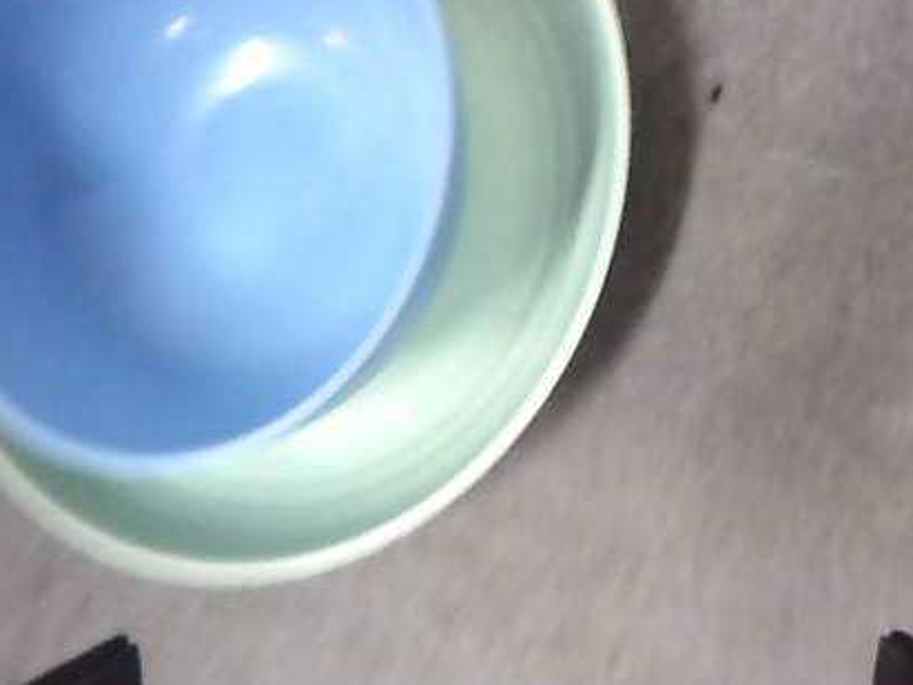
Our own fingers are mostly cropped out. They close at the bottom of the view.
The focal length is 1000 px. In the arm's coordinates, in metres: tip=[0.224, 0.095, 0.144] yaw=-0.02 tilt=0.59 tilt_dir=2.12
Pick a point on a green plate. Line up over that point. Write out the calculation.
Green plate: at (468, 373)
Going straight down, the gripper lands at: (681, 607)
Gap right in the picture ≈ -0.053 m
Gap up in the picture ≈ 0.058 m
Picture right, in the arm's axes = (cos(yaw), sin(yaw)) = (cos(-0.02), sin(-0.02)) = (1.000, -0.020)
Picture up, in the arm's axes = (-sin(yaw), cos(yaw)) = (0.020, 1.000)
Move = gap right × picture right + gap up × picture up = -0.053 × (1.000, -0.020) + 0.058 × (0.020, 1.000) = (-0.052, 0.059) m
Target = tip + move = (0.224, 0.095) + (-0.052, 0.059) = (0.172, 0.154) m
Distance to move = √((-0.052)² + 0.059²) = 0.079 m
Lined up before moving (within 0.02 m)? 0.079 ≥ 0.02, so no
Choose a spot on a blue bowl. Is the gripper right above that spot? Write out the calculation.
Blue bowl: at (182, 140)
Going straight down, the gripper lands at: (681, 607)
Gap right in the picture ≈ -0.134 m
Gap up in the picture ≈ 0.125 m
Picture right, in the arm's axes = (cos(yaw), sin(yaw)) = (cos(-0.02), sin(-0.02)) = (1.000, -0.020)
Picture up, in the arm's axes = (-sin(yaw), cos(yaw)) = (0.020, 1.000)
Move = gap right × picture right + gap up × picture up = -0.134 × (1.000, -0.020) + 0.125 × (0.020, 1.000) = (-0.132, 0.128) m
Target = tip + move = (0.224, 0.095) + (-0.132, 0.128) = (0.092, 0.223) m
Distance to move = √((-0.132)² + 0.128²) = 0.184 m
Lined up (within 0.02 m)? 0.184 ≥ 0.02, so no
